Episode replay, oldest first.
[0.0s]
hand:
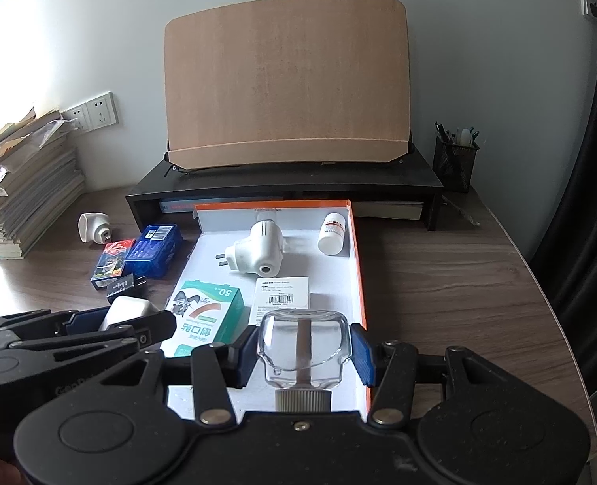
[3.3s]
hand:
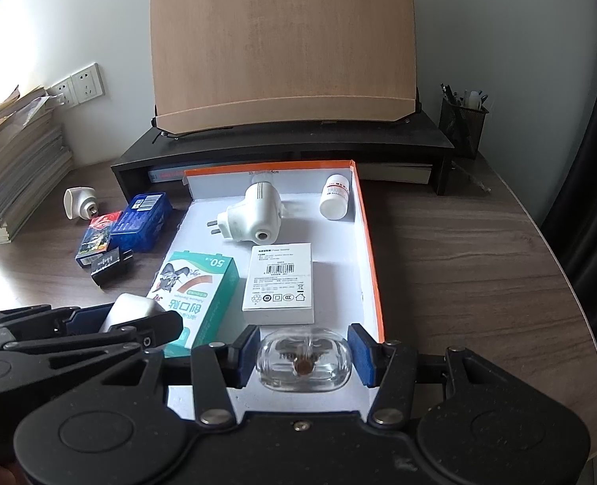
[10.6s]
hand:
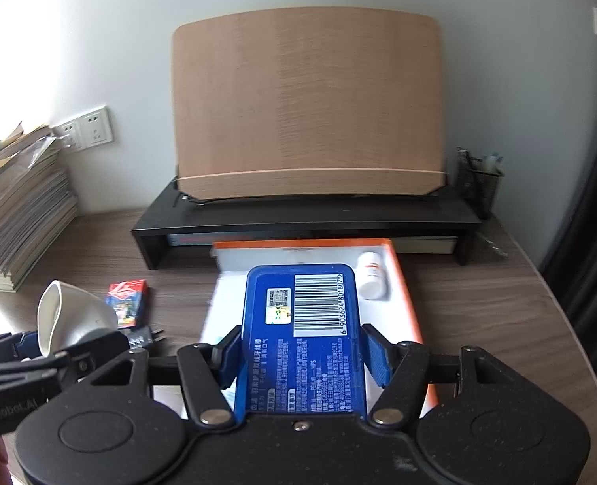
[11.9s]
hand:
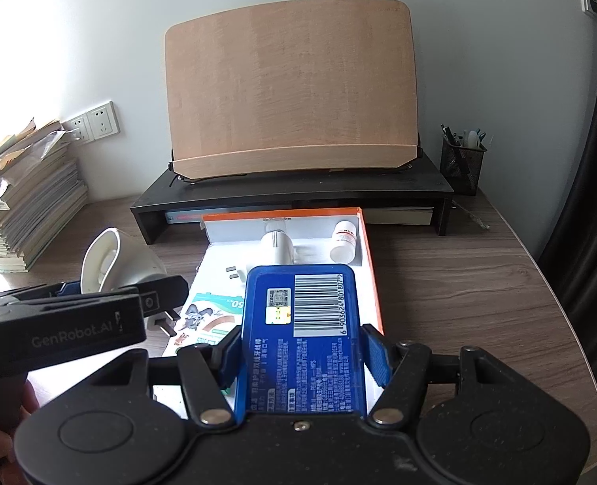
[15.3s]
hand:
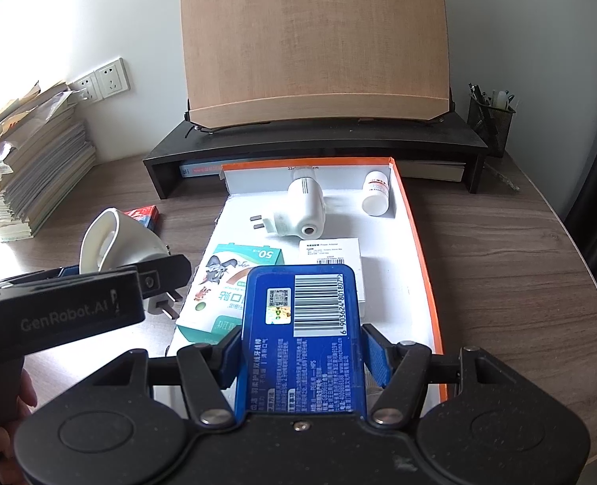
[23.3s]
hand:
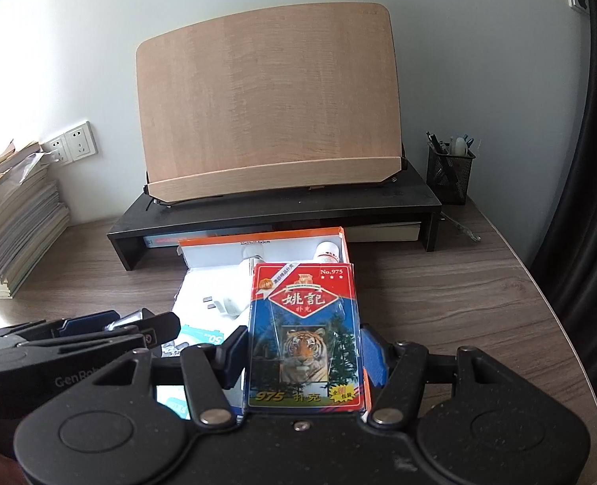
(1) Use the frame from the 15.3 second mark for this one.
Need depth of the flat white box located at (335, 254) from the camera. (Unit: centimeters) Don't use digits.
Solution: twenty-seven centimetres
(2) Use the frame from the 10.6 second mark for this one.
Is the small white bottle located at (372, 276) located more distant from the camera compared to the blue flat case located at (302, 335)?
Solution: yes
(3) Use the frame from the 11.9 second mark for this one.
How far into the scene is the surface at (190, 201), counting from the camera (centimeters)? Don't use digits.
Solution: forty-one centimetres
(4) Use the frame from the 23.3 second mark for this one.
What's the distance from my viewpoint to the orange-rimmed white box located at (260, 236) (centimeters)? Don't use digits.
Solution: thirty-eight centimetres
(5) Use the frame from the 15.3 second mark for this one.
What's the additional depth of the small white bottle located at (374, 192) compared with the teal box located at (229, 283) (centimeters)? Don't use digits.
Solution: seven centimetres
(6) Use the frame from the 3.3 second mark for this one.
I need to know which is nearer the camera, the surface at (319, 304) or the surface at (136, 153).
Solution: the surface at (319, 304)
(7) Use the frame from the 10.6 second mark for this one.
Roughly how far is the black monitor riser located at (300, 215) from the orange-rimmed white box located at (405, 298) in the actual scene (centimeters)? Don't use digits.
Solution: seventeen centimetres
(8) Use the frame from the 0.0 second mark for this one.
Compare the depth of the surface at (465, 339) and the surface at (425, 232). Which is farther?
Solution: the surface at (425, 232)
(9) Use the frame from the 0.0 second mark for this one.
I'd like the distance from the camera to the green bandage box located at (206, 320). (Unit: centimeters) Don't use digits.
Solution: twenty-seven centimetres
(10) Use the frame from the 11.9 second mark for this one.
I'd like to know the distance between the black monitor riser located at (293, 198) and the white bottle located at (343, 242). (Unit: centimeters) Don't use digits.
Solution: nine centimetres
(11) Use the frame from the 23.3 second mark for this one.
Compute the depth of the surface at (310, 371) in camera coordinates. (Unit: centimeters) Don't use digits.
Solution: twelve centimetres
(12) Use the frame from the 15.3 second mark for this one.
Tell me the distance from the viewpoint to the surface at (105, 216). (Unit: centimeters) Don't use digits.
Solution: sixteen centimetres
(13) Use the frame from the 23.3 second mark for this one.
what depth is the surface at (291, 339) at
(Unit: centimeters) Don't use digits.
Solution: thirteen centimetres
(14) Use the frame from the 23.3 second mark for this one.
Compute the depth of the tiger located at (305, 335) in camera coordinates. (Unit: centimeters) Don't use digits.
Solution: thirteen centimetres
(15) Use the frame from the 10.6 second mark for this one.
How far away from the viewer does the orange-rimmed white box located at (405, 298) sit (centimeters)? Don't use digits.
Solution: twenty-nine centimetres
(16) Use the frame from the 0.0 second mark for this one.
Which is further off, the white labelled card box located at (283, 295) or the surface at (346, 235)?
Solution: the surface at (346, 235)
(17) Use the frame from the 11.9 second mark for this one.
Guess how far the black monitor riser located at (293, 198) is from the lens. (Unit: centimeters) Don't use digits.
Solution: thirty-nine centimetres
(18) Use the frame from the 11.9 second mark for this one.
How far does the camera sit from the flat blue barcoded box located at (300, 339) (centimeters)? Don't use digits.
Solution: twelve centimetres
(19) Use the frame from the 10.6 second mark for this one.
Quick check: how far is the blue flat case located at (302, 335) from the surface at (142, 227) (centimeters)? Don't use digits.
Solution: thirty-five centimetres
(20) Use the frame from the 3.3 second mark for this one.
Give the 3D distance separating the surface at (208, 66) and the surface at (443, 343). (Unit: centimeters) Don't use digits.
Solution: forty-five centimetres
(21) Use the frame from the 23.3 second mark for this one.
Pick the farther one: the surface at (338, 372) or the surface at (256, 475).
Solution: the surface at (338, 372)
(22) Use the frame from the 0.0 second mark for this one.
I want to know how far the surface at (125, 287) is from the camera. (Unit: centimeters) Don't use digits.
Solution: thirty-three centimetres
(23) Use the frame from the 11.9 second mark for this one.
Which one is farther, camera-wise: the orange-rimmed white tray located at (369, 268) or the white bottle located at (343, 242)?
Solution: the white bottle
